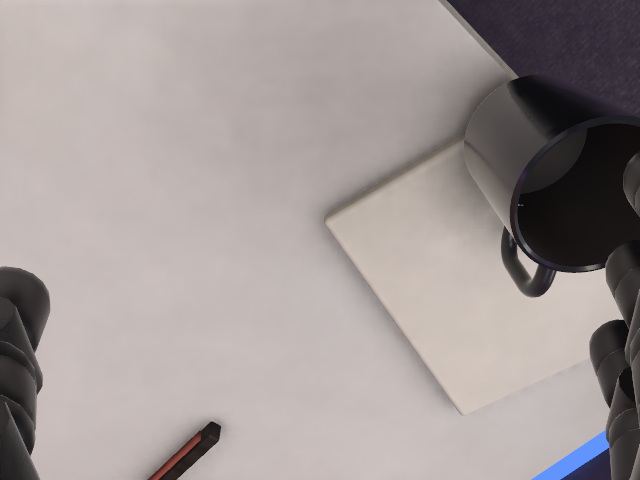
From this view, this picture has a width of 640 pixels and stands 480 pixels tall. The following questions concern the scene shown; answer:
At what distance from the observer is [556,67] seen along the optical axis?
114.2 cm

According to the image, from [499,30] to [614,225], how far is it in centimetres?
89.0

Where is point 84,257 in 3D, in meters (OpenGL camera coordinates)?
(-0.178, -0.013, -0.426)

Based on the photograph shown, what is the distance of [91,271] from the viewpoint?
0.432m

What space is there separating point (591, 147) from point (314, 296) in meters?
0.228

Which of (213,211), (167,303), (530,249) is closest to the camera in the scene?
(530,249)

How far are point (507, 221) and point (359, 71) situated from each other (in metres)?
0.142

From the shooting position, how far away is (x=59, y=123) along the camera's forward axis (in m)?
0.375

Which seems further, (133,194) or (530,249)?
(133,194)

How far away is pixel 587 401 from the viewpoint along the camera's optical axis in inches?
20.72

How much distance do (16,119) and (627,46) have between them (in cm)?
115.7

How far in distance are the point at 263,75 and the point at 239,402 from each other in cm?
29.1

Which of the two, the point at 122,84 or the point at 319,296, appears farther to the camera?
the point at 319,296

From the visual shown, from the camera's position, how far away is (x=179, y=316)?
0.456 metres

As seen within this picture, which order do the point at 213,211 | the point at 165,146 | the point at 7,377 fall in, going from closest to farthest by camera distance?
the point at 7,377
the point at 165,146
the point at 213,211

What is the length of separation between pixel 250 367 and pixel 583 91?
332 mm

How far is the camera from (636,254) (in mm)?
124

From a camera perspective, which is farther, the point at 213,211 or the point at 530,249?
the point at 213,211

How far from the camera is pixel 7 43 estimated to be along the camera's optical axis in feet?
1.147

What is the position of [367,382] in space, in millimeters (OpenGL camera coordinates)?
(42, -127, -501)

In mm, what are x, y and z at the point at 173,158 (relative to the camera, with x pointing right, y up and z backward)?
(-102, 57, -391)

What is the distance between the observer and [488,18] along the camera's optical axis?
42.90 inches

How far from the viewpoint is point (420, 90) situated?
376 mm
